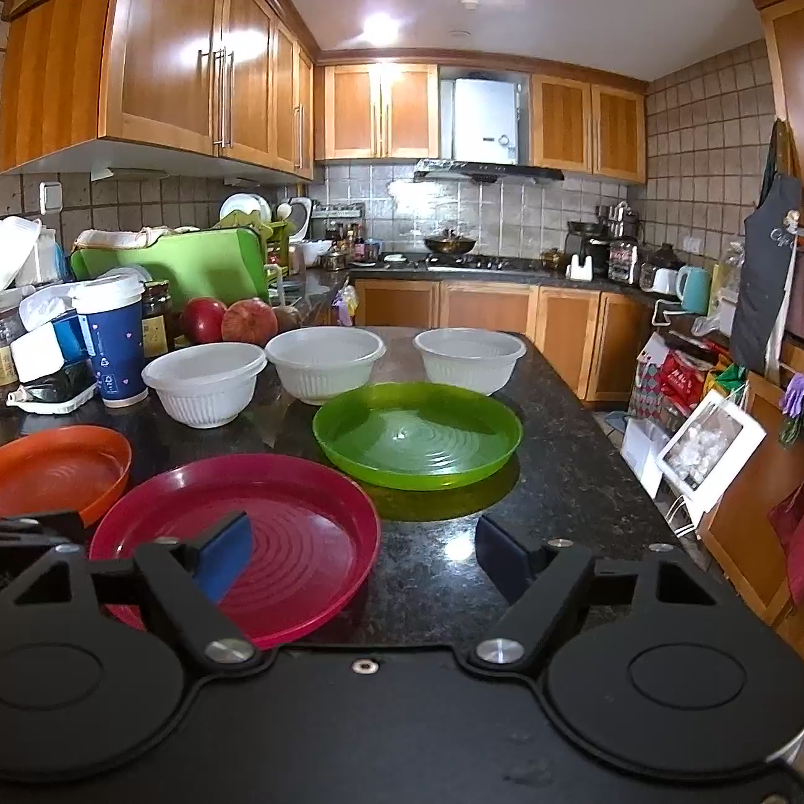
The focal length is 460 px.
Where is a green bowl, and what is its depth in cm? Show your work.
Location: (413, 436)
Endpoints: (315, 436), (521, 436)
Size in the image = 521 − 315 = 206 px
Actual size ≈ 18.2 cm
Depth = focal length × actual size / size in the image = 460 × 18.2 / 206 = 40.6 cm
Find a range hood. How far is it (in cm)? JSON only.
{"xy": [430, 169], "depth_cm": 257.8}
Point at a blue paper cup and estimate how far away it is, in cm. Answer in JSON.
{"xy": [111, 330], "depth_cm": 45.4}
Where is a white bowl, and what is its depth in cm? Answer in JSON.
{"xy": [203, 383], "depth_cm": 39.5}
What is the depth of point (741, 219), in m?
1.537
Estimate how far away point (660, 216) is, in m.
2.331
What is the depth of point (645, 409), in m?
2.290
